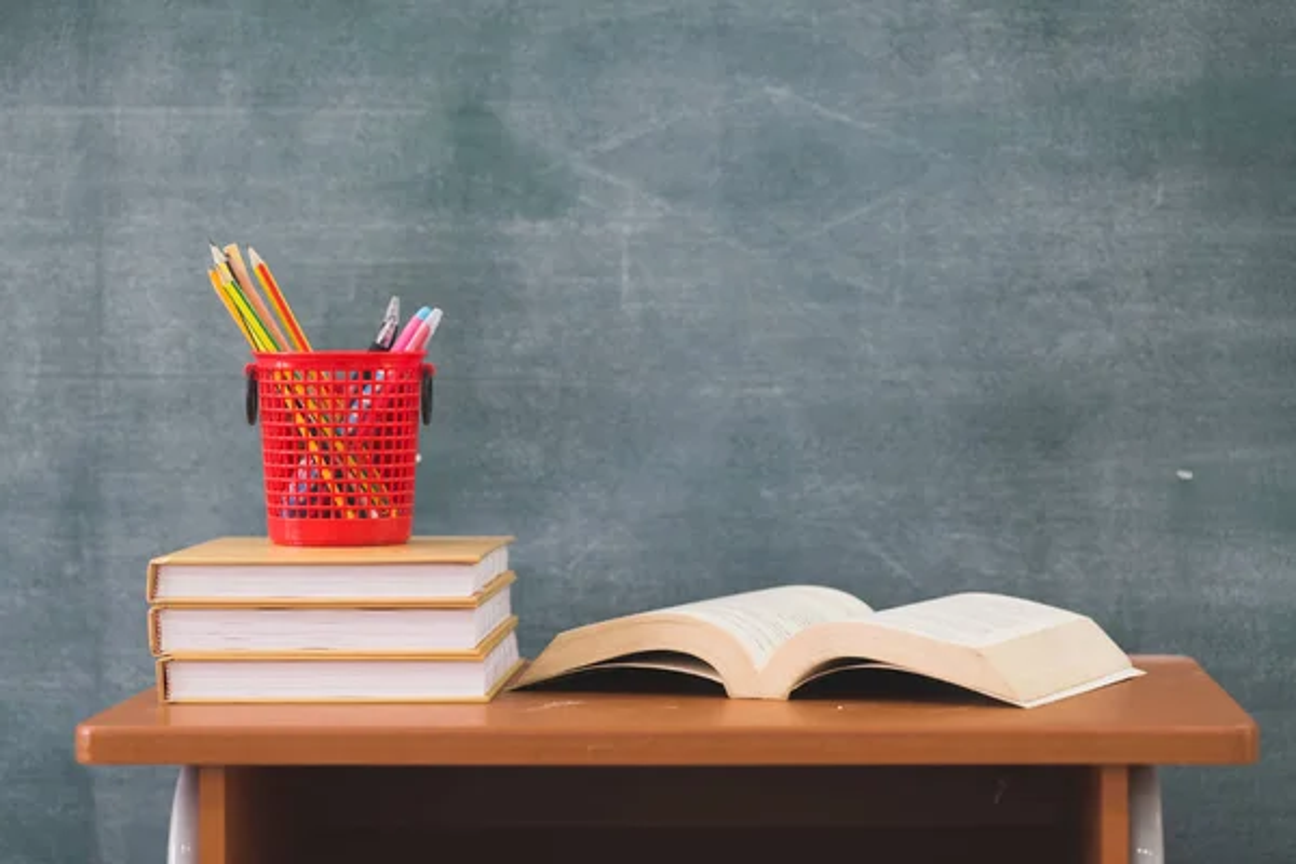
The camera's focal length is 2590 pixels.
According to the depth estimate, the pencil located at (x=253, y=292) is 4.6 ft from the camera.
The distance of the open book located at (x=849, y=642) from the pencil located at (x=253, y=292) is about 1.2 ft.
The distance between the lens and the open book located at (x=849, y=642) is 4.3 ft.
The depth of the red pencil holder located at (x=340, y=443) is 4.5 ft.
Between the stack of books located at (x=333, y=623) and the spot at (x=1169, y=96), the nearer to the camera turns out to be the stack of books located at (x=333, y=623).
